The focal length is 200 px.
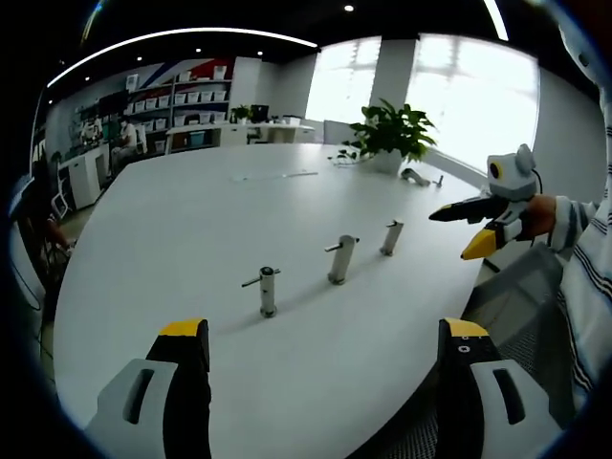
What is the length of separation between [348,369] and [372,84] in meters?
3.375

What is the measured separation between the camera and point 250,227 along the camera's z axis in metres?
0.340

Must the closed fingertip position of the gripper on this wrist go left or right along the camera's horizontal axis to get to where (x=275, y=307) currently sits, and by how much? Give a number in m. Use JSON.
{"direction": "left", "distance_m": 0.053}

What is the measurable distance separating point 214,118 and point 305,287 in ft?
16.989

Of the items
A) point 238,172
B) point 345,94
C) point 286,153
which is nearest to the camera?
point 238,172

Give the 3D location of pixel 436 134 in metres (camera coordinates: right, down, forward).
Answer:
(1.451, -1.243, 2.005)

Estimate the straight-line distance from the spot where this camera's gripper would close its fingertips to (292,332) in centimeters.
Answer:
9.4

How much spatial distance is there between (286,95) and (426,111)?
3.745 m

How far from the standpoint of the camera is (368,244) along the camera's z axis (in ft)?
1.159

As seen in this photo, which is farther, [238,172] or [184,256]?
[238,172]

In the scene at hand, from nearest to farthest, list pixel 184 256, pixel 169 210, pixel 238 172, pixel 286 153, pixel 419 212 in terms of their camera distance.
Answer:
pixel 184 256 < pixel 169 210 < pixel 419 212 < pixel 238 172 < pixel 286 153

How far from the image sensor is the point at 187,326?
84 mm

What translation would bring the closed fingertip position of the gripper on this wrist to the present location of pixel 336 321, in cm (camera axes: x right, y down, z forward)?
(1.4, 4.0, 9.5)

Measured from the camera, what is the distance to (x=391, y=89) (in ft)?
7.210

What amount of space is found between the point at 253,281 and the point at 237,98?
5546 mm

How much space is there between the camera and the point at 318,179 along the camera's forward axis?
61.9 cm

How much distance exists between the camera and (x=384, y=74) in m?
2.173

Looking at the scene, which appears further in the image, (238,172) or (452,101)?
(452,101)

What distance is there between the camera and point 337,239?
1.150 ft

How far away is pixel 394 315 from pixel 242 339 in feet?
0.588

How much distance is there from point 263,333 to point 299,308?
5.2 cm

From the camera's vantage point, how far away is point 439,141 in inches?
79.03

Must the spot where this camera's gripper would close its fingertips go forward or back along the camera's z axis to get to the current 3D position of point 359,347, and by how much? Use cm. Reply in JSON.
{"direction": "forward", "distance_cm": 7.0}

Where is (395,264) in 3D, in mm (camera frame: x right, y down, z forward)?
(124, 50, 315)

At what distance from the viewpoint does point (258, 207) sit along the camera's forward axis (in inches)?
15.87

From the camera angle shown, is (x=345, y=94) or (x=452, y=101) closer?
(x=452, y=101)

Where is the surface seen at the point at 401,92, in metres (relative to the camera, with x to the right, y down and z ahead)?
(1.104, -1.936, 2.110)
